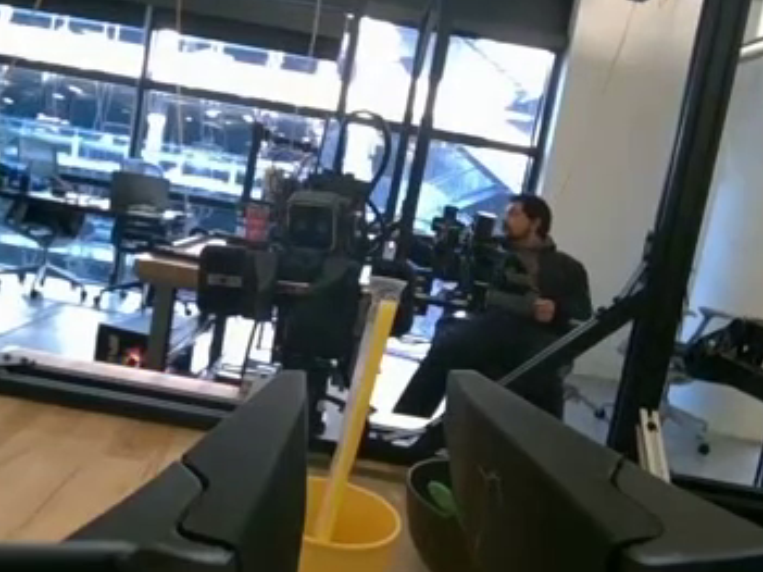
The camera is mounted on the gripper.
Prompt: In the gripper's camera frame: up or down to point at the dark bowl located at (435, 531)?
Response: down

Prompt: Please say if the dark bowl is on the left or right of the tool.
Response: right

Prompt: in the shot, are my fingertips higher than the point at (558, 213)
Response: no

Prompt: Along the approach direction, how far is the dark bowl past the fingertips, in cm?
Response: 31.0

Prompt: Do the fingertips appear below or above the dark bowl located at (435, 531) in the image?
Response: above

